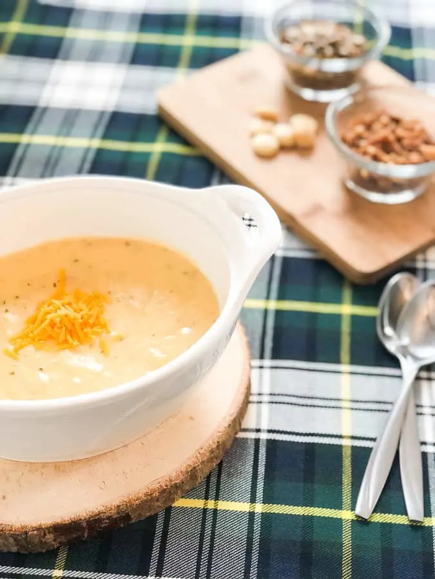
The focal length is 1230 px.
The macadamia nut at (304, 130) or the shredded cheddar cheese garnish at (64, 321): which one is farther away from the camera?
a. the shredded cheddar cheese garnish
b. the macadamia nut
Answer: b
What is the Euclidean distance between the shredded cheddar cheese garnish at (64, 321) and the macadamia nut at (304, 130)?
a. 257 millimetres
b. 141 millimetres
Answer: a
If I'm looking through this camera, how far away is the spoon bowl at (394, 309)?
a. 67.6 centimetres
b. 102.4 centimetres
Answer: a
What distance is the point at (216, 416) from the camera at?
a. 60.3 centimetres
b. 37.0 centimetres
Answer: a
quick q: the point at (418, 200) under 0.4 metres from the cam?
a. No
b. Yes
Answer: a
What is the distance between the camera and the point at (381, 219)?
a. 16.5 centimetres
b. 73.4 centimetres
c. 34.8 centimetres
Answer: b
